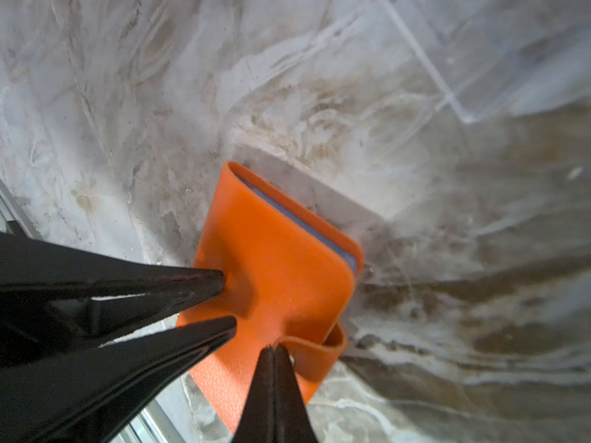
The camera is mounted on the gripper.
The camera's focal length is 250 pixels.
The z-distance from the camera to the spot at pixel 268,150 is 10.7 cm.
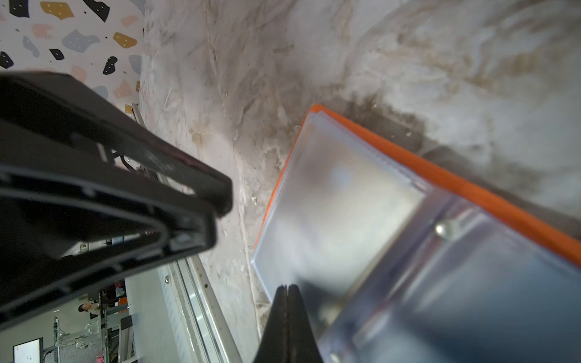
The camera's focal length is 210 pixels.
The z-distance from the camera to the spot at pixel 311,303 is 9.4 cm.
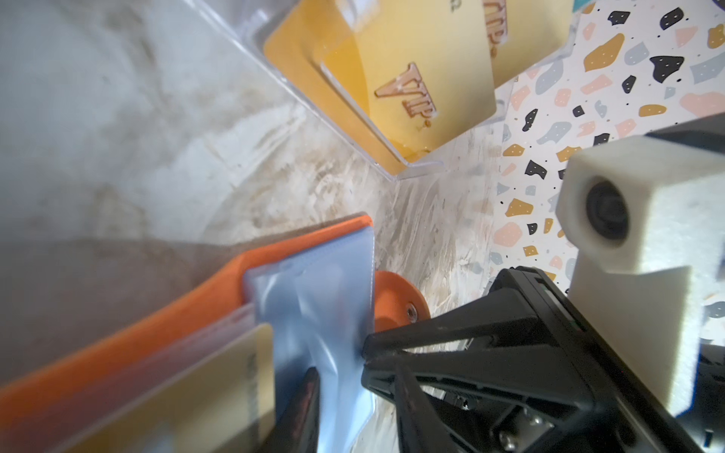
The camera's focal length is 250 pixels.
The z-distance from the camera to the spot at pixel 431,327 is 11.9 cm.
